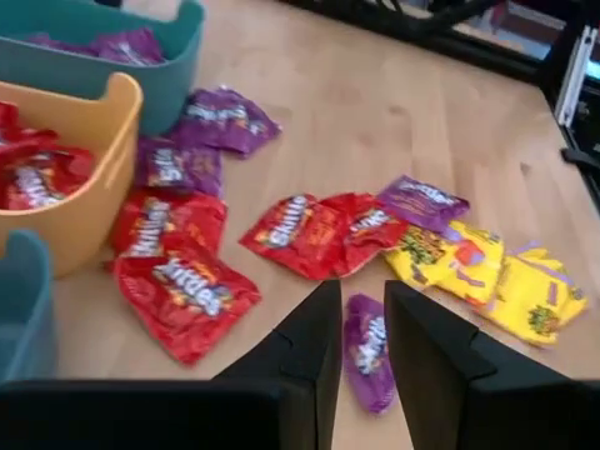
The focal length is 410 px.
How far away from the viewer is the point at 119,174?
27.4 centimetres

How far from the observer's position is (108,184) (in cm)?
25.6

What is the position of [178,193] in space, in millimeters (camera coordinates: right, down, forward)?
(-95, -25, 326)

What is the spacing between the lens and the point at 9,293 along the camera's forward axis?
0.733 feet

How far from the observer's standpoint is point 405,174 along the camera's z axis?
0.415 metres

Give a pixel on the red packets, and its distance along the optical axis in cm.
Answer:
(303, 234), 31.5 cm

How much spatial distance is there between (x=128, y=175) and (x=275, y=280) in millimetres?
130

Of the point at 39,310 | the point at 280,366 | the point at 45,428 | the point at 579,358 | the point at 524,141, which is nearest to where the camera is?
the point at 45,428

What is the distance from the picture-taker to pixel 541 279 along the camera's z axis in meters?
0.327

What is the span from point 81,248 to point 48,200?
0.040m

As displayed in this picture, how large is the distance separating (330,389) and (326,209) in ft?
0.849

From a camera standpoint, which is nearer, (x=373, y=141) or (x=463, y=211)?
(x=463, y=211)

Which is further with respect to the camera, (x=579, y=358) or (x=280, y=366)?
(x=579, y=358)

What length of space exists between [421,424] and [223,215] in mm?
266

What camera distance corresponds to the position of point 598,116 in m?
0.654

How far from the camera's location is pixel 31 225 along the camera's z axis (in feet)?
0.694

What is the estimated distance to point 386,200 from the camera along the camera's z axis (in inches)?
14.58

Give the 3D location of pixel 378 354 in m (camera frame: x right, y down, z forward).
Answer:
(0.051, 0.084, 0.258)
